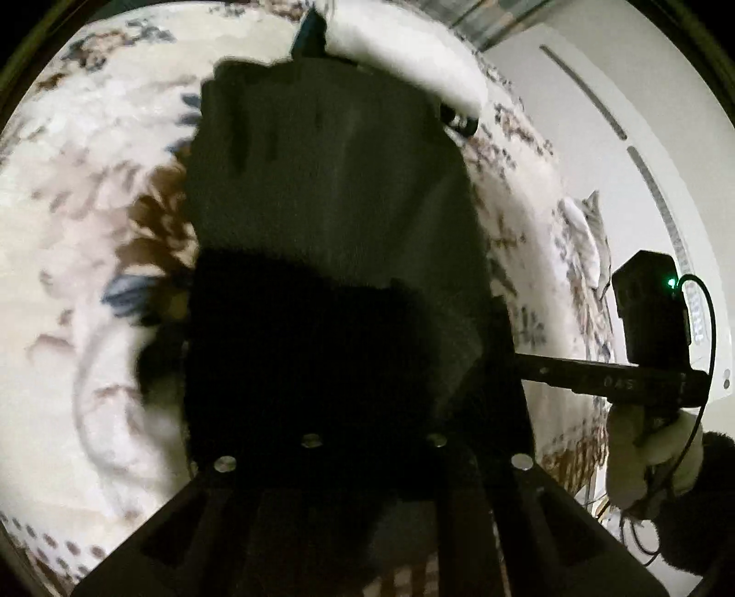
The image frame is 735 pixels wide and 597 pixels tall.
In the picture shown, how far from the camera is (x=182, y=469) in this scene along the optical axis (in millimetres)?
105

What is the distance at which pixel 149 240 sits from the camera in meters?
0.127

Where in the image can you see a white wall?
[700,147]

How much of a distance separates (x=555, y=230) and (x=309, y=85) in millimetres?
513

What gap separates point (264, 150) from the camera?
0.177m

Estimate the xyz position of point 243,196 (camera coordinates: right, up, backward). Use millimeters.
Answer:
(-87, 75, -164)

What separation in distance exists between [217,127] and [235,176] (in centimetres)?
5.7

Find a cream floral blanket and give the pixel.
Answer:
(92, 239)

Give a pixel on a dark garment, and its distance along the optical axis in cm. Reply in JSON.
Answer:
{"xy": [331, 184], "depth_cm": 19.6}

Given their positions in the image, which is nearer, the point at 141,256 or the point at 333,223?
the point at 141,256

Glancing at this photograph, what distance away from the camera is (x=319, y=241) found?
18.1cm

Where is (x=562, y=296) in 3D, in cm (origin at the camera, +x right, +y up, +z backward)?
(32.0, 1.8, -39.0)

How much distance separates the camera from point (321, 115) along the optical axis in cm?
20.5

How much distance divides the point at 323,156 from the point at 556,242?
47.3 cm

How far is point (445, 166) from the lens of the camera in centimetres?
25.8

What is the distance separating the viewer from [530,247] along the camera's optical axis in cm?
37.4

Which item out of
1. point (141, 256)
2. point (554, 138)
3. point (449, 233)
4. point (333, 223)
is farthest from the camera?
point (554, 138)

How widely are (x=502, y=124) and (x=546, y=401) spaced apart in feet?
1.965

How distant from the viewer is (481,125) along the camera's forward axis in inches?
16.96

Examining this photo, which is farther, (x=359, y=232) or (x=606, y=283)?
(x=606, y=283)
